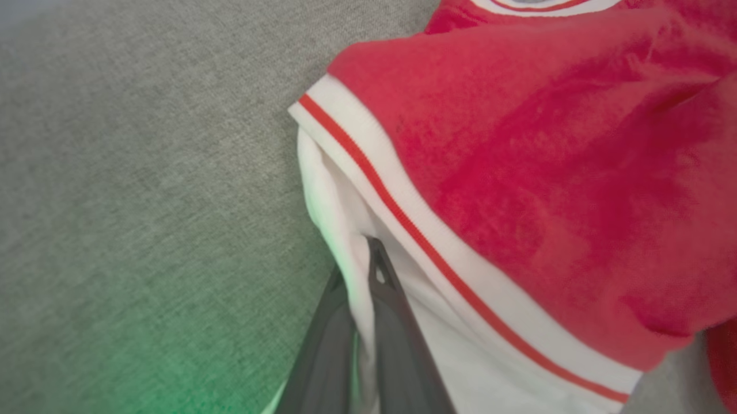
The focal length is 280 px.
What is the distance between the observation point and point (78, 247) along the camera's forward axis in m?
0.074

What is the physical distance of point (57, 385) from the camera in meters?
0.067
